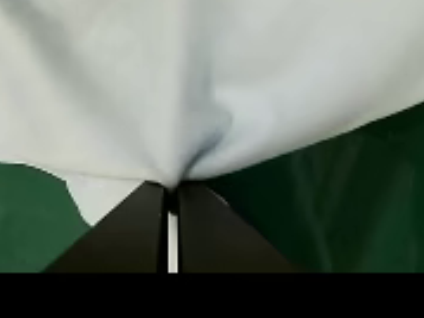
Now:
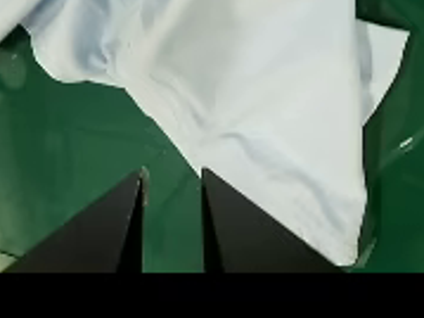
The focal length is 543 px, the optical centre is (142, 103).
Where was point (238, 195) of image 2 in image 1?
on the gripper
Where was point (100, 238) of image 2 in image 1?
on the gripper
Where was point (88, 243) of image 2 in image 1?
on the gripper
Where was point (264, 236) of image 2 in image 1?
on the gripper
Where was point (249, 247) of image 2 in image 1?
on the gripper
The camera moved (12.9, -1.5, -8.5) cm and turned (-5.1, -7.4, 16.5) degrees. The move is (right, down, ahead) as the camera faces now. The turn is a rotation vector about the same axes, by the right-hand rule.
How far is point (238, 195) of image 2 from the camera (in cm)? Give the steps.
Match in image 1: it moves with the camera, so can't triangulate
Depth ≈ 14.1 cm
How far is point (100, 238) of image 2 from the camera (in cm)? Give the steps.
Match in image 1: it moves with the camera, so can't triangulate
Depth ≈ 11.8 cm
